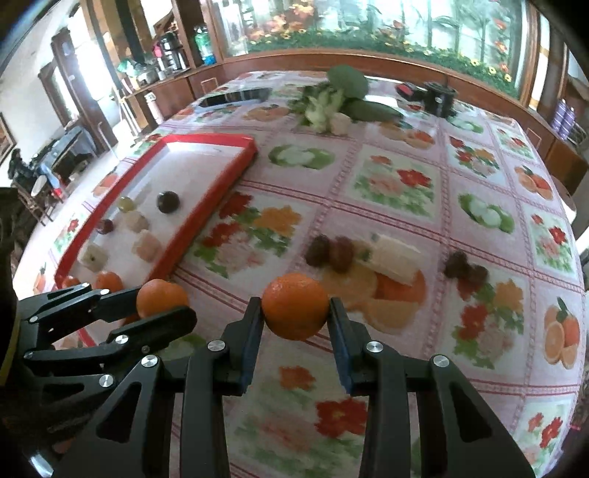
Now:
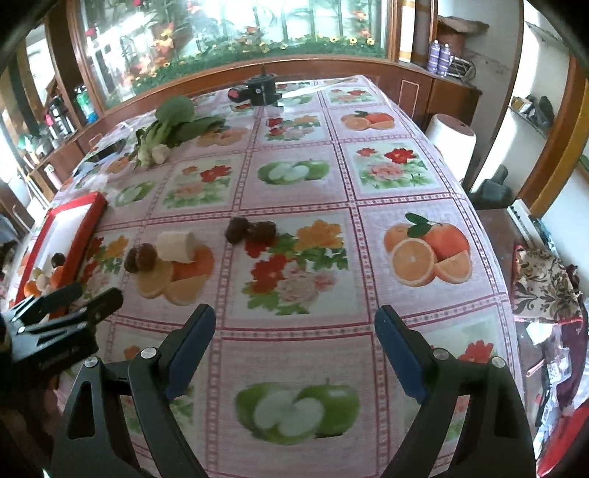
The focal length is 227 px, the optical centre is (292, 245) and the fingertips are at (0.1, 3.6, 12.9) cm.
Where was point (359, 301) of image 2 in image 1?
[522, 366]
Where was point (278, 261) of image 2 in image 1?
[481, 311]
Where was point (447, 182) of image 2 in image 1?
[580, 276]
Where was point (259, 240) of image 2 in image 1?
[469, 282]
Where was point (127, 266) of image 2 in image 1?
[309, 256]
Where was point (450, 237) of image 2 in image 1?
[573, 329]
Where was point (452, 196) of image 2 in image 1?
[581, 291]
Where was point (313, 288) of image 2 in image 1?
[500, 346]
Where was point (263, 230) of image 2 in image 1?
[478, 275]
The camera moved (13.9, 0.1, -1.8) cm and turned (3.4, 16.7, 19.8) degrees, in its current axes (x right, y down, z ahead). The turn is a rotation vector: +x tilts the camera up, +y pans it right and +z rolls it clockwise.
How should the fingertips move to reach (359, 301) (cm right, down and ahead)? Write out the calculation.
In image 1: (522, 366)
Lens distortion: too large to triangulate
Estimated depth ≈ 16.5 cm
Right of the camera ≈ 5.1 cm
Down from the camera ≈ 4.3 cm
Offset = (right, down, depth) − fingertips = (5.1, 4.3, 16.5) − (0.1, 3.6, 12.9) = (5.0, 0.7, 3.6) cm
Is that point where the fingertips would close? no
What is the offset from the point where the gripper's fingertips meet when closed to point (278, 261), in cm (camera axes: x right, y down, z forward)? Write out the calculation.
In image 1: (481, 311)
Lens distortion: too large to triangulate
Estimated depth ≈ 19.5 cm
Right of the camera = (x − centre x) × depth ÷ focal length = (278 − 292) × 19.5 ÷ 227 = -1.2 cm
Down from the camera = (y − centre y) × depth ÷ focal length = (261 − 245) × 19.5 ÷ 227 = 1.4 cm
Offset = (right, down, depth) − fingertips = (-1.2, 1.4, 19.5) − (0.1, 3.6, 12.9) = (-1.3, -2.2, 6.6) cm
Is that point where the fingertips would close? no
